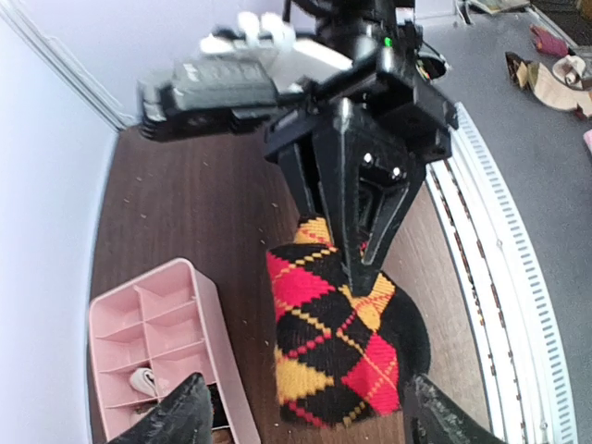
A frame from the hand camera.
1. Tell me the x, y, z offset in cm from the gripper's fingertips to the argyle sock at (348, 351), along camera axes x right, y down, z forward.
(1.6, -0.6, 2.3)
